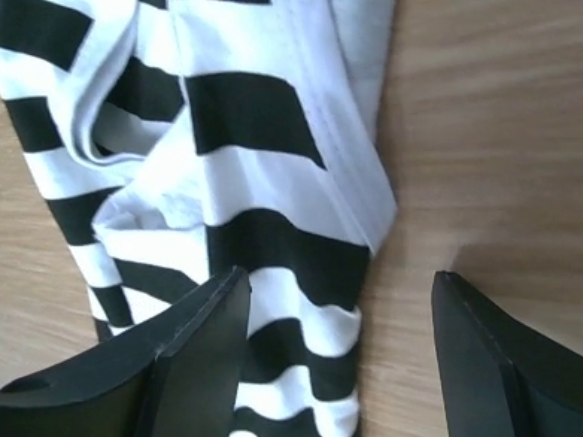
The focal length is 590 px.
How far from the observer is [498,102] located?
0.396 feet

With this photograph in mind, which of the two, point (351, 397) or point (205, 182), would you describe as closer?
point (205, 182)

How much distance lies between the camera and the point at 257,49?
0.443ft

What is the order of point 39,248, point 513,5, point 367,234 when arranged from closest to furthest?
point 513,5 < point 367,234 < point 39,248

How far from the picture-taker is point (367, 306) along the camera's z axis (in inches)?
6.76

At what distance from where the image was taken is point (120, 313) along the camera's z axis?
0.800ft

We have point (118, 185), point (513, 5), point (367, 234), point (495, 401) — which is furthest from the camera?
point (118, 185)

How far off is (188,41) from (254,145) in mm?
29

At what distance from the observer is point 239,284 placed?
13.7 cm

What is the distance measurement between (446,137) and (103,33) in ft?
0.38

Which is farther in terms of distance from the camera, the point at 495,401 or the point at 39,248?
the point at 39,248

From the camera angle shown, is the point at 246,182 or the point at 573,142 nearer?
the point at 573,142

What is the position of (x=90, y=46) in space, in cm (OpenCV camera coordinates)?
(-6.4, -5.5, 19.1)

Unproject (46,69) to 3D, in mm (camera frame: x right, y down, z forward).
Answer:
(-81, -50, 202)

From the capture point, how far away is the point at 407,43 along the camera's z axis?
0.13 metres

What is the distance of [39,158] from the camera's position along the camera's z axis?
219mm

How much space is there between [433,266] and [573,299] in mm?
36

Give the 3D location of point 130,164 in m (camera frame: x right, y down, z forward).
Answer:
(-0.054, -0.018, 0.202)

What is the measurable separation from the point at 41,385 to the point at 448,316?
0.08 metres

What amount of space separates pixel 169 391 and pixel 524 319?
8.8 centimetres

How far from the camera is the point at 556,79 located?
0.363 feet

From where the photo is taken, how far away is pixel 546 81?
0.11m

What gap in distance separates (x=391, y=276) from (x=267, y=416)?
7.8cm
